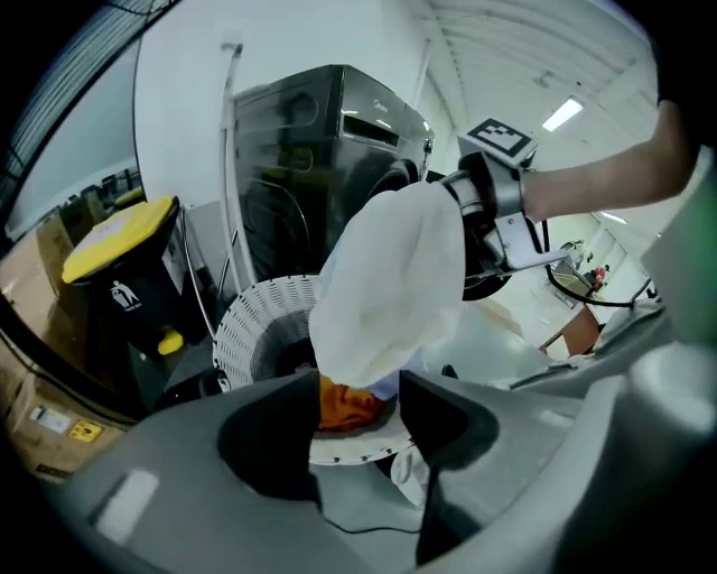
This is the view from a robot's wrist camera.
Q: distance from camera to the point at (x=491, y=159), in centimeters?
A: 10.3 cm
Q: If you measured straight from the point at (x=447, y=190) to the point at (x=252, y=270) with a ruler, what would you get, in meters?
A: 0.532 m
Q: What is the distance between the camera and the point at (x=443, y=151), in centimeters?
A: 334.0 cm
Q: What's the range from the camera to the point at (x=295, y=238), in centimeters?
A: 42.8 cm
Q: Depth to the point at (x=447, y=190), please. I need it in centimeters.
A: 13.3 cm
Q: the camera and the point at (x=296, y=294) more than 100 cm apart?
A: No
